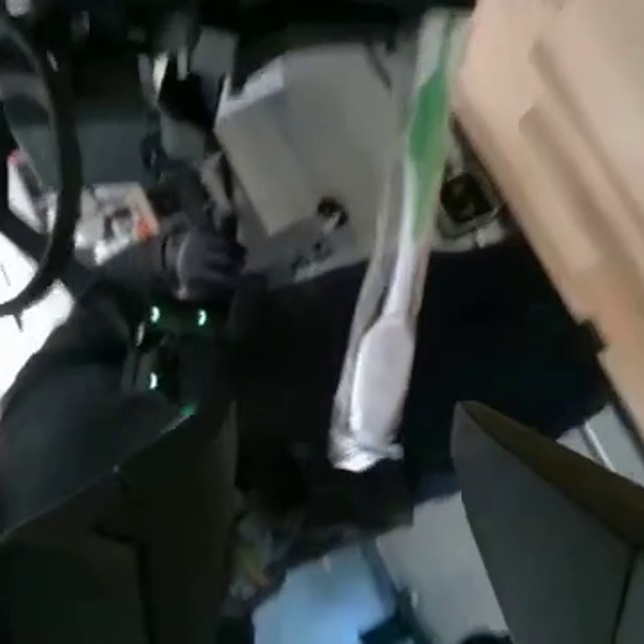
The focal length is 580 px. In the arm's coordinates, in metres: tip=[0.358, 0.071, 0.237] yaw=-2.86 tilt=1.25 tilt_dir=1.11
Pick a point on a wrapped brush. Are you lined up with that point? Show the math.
Wrapped brush: at (389, 269)
Going straight down, the gripper lands: right of the image
Error right in the image: about -0.040 m
Error up in the image: about -0.031 m
Image right, in the arm's axes = (cos(yaw), sin(yaw)) = (cos(-2.86), sin(-2.86)) = (-0.961, -0.278)
Image up, in the arm's axes = (-sin(yaw), cos(yaw)) = (0.278, -0.961)
Move = error right * image right + error up * image up = -0.040 * (-0.961, -0.278) + (-0.031) * (0.278, -0.961) = (0.030, 0.041) m
Target = tip + move = (0.358, 0.071) + (0.030, 0.041) = (0.388, 0.112) m
Distance to move = sqrt(0.030^2 + 0.041^2) = 0.051 m
Lined up (within 0.02 m)? 0.051 >= 0.02, so no
